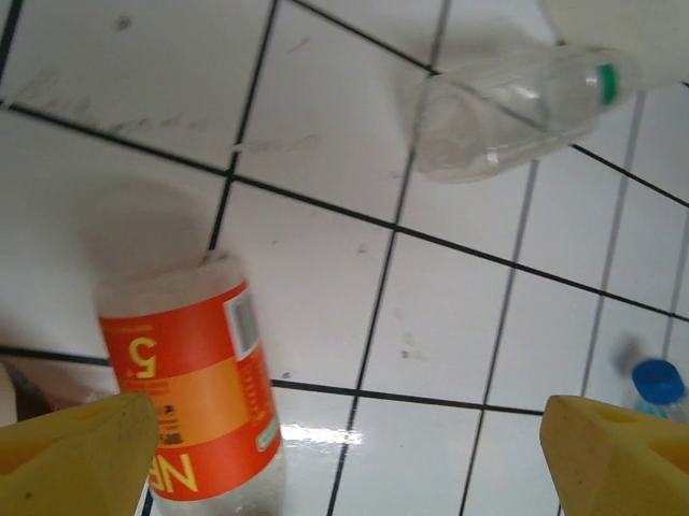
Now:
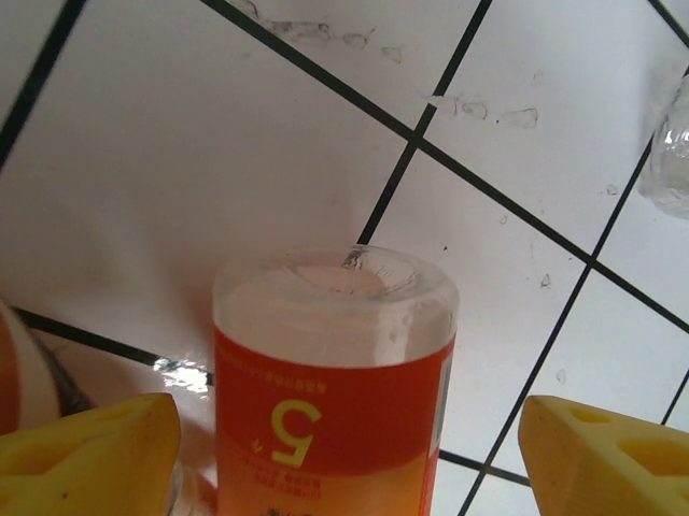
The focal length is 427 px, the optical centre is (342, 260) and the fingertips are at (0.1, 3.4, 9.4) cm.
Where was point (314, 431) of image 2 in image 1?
[155, 353]
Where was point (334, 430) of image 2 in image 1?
[164, 349]
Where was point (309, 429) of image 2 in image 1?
[152, 352]
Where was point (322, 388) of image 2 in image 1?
[150, 327]
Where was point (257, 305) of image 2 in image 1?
[113, 295]
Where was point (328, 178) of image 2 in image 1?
[174, 214]
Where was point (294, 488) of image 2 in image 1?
[154, 391]
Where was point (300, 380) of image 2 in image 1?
[137, 325]
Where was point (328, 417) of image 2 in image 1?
[159, 343]
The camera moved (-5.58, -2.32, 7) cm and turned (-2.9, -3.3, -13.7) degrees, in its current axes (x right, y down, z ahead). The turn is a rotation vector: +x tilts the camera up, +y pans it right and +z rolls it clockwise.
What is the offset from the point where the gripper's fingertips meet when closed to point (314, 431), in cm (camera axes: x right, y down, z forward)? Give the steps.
Match in image 1: (155, 353)
Lens distortion: small
Without the rotation = (155, 353) rotated by (2.9, 3.3, 13.7) degrees = (171, 286)
Shift in y = 286 - 431 = -145 px
Pixels from centre = 286 - 260 = 26 px
Depth = (focal length * move down - pixels from centre * move ahead) / shift = (427 * (-2.32) - 26 * 7) / (-145) = (-990.64 - 182) / (-145) = -1172.64 / (-145) = 8.1 cm
Right of the camera = (x - centre x) * depth / focal length = (314 - 342) * 8.1 / 427 = -0.5 cm
Down from the camera = (y - centre y) * depth / focal length = (431 - 260) * 8.1 / 427 = 3.2 cm
Offset = (right, down, depth) - fingertips = (-0.5, 3.2, 8.1) - (0.1, 3.4, 9.4) = (-0.6, -0.2, -1.3) cm
Is that point where the fingertips would close? yes
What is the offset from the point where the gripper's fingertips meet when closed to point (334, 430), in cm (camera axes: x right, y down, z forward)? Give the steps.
Match in image 1: (164, 349)
Lens distortion: small
Without the rotation = (164, 349) rotated by (2.9, 3.3, 13.7) degrees = (180, 285)
Shift in x = 180 - 334 = -154 px
Pixels from centre = 180 - 342 = -162 px
Depth = (focal length * move right - pixels from centre * move ahead) / shift = (427 * (-5.58) - (-162) * 7) / (-154) = (-2382.66 - (-1134)) / (-154) = -1248.66 / (-154) = 8.1 cm
Right of the camera = (x - centre x) * depth / focal length = (334 - 342) * 8.1 / 427 = -0.2 cm
Down from the camera = (y - centre y) * depth / focal length = (430 - 260) * 8.1 / 427 = 3.2 cm
Offset = (right, down, depth) - fingertips = (-0.2, 3.2, 8.1) - (0.1, 3.4, 9.4) = (-0.3, -0.2, -1.3) cm
Is that point where the fingertips would close? yes
